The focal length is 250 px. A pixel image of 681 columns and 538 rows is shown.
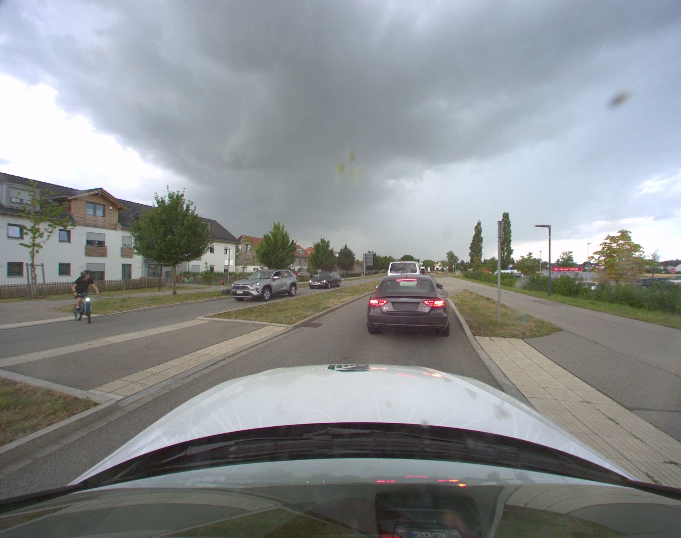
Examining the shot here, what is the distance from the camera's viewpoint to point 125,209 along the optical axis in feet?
85.7

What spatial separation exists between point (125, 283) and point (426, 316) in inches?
1112

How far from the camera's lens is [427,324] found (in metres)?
4.97

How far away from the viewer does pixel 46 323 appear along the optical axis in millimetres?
7760

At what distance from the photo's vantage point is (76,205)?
75.2 feet

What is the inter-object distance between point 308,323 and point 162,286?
25.8 meters

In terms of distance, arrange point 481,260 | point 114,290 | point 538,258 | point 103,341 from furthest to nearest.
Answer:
point 481,260 → point 538,258 → point 114,290 → point 103,341

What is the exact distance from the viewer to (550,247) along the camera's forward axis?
14.0 m

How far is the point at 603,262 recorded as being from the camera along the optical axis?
16921 millimetres

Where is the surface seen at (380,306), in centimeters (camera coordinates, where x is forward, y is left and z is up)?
(536, -74, -81)

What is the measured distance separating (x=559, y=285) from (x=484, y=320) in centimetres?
1764

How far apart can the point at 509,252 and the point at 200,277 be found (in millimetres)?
72091

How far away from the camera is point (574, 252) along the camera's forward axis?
64144mm

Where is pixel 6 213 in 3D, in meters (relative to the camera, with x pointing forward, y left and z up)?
(18.60, 24.76, 3.89)

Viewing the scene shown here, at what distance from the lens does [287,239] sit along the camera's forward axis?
1066 inches

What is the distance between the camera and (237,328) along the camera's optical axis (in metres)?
6.76

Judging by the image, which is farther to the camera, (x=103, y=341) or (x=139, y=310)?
(x=139, y=310)

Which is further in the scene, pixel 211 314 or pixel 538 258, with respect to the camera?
pixel 538 258

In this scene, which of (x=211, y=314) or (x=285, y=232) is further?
(x=285, y=232)

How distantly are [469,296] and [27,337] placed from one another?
16.0 metres

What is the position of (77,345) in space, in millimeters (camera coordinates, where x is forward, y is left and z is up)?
(5256, 5534, -1578)

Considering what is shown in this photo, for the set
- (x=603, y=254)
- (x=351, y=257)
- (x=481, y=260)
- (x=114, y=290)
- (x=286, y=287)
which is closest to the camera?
(x=286, y=287)

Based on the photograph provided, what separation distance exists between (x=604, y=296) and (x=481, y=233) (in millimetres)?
58509
